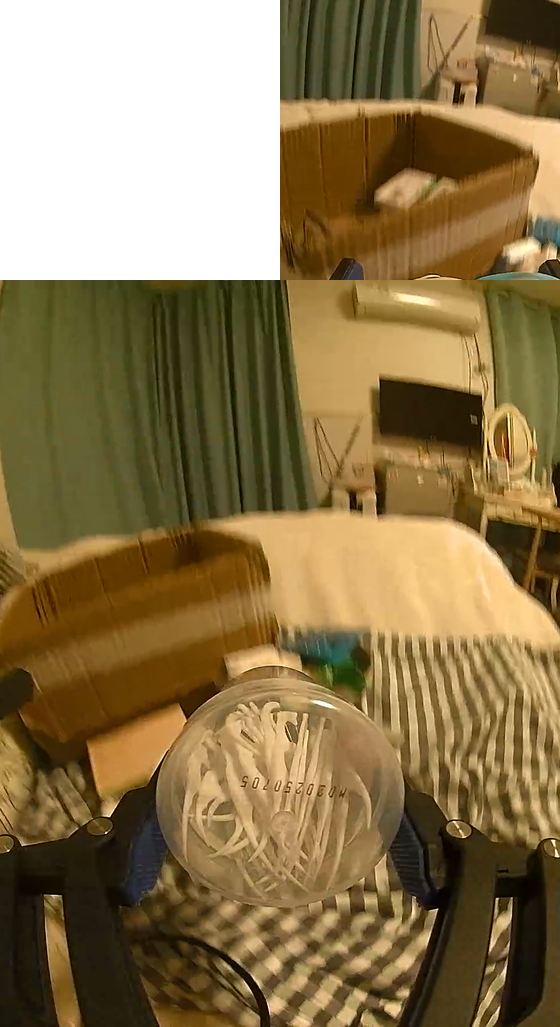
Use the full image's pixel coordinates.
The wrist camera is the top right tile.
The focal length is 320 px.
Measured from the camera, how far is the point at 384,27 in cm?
230.1

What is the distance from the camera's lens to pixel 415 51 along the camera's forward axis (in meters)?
2.33

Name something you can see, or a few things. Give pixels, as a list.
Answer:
- open cardboard box (385,201)

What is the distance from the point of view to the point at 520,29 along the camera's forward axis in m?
2.27

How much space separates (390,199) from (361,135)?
0.445 feet

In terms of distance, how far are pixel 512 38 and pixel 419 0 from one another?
0.76 metres

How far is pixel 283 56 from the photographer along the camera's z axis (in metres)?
2.00

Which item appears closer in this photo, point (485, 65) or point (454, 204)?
point (454, 204)

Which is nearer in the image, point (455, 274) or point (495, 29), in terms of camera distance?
point (455, 274)

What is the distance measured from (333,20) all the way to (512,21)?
1.37 m

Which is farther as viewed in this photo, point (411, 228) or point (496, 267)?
point (496, 267)

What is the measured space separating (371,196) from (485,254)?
21.4cm

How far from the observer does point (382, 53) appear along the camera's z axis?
2.38 metres

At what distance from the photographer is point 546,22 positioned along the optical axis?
2.24 metres

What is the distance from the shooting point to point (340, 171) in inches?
16.08

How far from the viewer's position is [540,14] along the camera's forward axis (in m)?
2.22

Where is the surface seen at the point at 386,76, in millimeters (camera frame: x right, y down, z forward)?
(-269, -499, 2425)

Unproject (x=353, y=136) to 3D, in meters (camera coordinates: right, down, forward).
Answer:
(-0.088, -0.005, 0.412)
